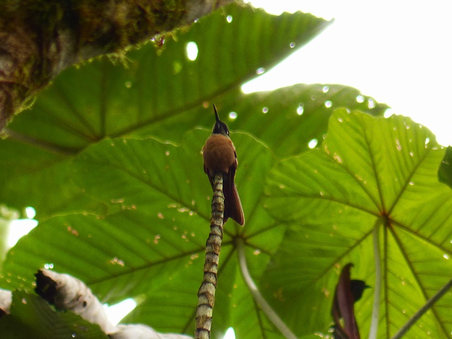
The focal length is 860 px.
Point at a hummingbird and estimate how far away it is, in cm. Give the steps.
Location: (226, 165)
Edge pixels: (212, 104), (239, 224)
Apparent span = √((239 - 212)² + (224 - 104)²) = 123 px
Actual span ≈ 11.4 cm
Depth = focal length × actual span / apparent span = 860 × 11.4 / 123 = 79.7 cm
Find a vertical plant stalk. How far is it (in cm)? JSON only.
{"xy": [209, 276], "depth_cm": 68.6}
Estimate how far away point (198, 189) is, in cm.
116.9
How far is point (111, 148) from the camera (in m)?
1.147
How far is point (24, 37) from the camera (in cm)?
74.0
